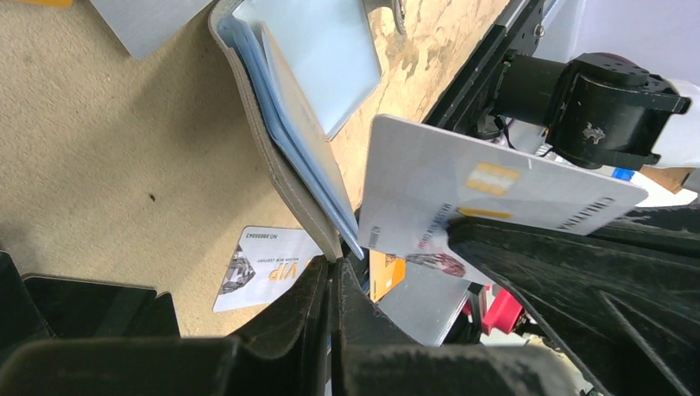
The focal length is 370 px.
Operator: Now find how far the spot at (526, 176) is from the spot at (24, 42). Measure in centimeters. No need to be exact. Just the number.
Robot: 14
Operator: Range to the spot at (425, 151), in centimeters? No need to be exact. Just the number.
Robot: 8
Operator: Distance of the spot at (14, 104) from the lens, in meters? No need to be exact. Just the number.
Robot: 0.11
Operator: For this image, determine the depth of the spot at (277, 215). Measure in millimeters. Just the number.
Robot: 220
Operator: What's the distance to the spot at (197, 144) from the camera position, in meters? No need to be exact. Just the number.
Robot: 0.16
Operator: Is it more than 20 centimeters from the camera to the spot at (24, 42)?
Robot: no
